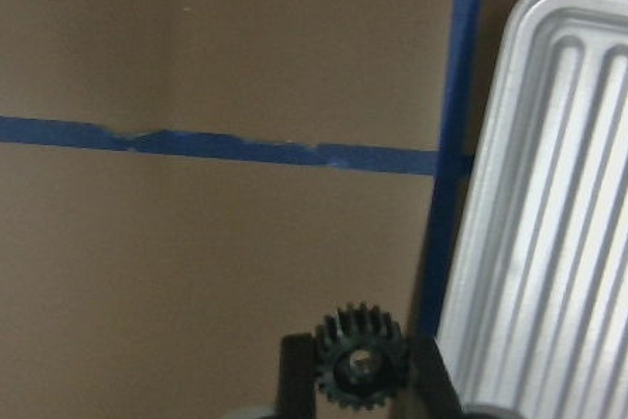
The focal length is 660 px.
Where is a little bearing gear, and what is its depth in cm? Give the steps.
Pixel: (361, 347)
Edges: (358, 307), (365, 408)
Apparent size = √((365 − 358)² + (408 − 307)²) = 101 px
Real size ≈ 2.2 cm
Distance from the camera = focal length × real size / apparent size = 660 × 2.2 / 101 = 14.4 cm
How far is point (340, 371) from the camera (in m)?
0.14
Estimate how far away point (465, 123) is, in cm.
25.3
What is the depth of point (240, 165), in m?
0.26
